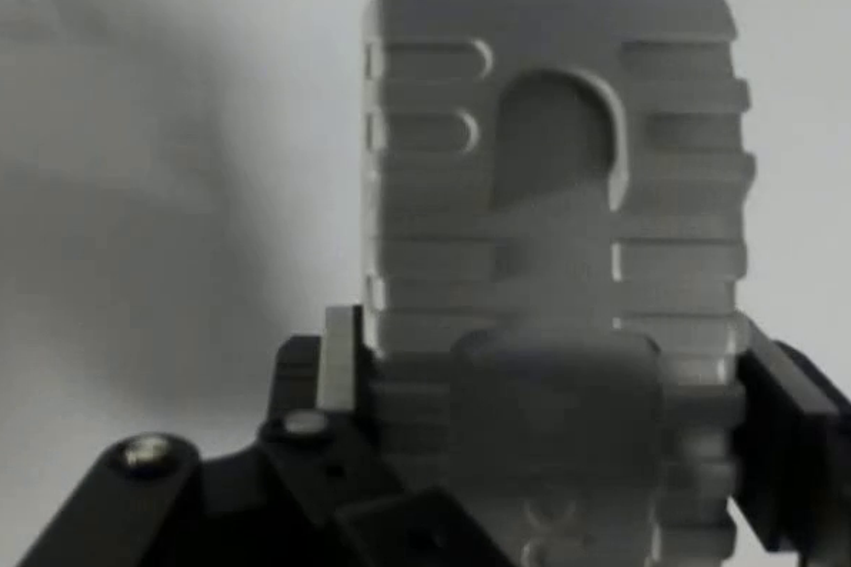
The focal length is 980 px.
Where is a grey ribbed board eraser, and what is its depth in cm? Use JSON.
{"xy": [559, 164], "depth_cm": 14.0}
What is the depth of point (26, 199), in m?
0.40
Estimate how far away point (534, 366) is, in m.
0.14
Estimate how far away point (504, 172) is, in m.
0.14
